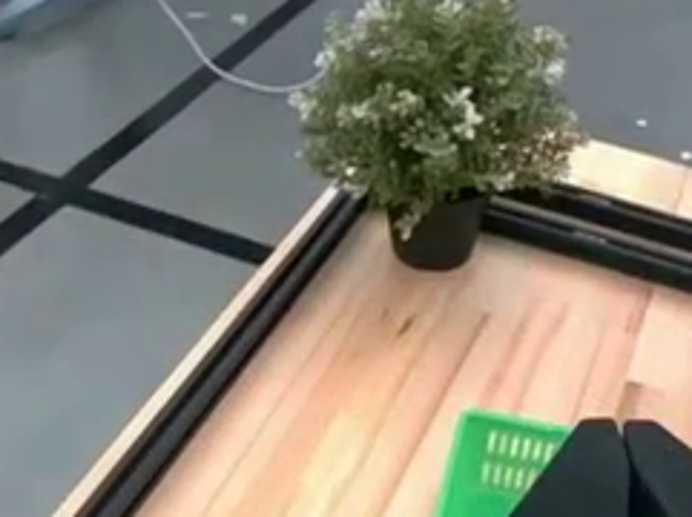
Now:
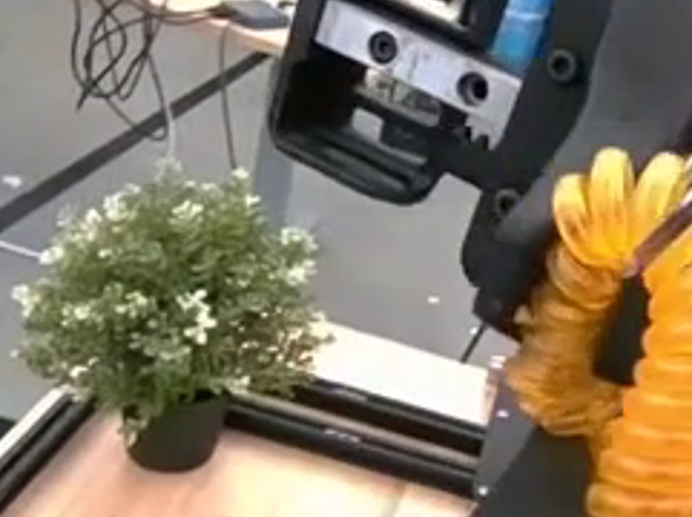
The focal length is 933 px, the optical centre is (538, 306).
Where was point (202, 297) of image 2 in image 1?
[467, 94]
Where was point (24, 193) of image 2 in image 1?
[252, 28]
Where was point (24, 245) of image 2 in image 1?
[253, 80]
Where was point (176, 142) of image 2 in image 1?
out of view
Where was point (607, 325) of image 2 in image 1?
moved
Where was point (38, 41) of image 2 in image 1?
out of view
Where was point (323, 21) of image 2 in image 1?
moved
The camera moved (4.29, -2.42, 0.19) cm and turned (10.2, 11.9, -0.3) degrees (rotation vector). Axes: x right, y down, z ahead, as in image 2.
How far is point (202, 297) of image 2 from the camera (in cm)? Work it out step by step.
Same point in image 1: (467, 94)
Lens distortion: small
Corrected for the turn = (467, 94) rotated by (-10.2, -11.9, 0.3) degrees = (271, 259)
Disparity in x = 271 − 202 = 69 px
Pixels from centre = 271 − 538 = -267 px
Depth = (focal length × move right − pixels from centre × move ahead) / disparity = (933 × 4.29 − (-267) × 0.19) / 69 = (4002.57 − (-50.73)) / 69 = 4053.3 / 69 = 58.7 cm
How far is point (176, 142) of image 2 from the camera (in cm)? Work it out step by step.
Same point in image 1: out of view, so can't triangulate
Depth ≈ 308.7 cm
